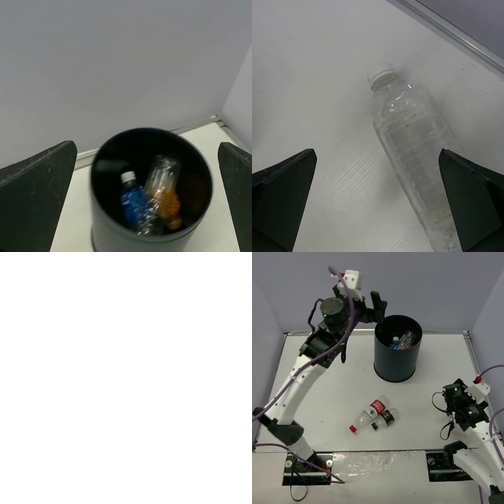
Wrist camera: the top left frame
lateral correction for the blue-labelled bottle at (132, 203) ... left
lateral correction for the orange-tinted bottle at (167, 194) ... right
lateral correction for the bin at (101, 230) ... left
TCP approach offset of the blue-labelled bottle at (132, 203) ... 11.0 centimetres
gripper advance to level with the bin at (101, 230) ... 3.4 centimetres
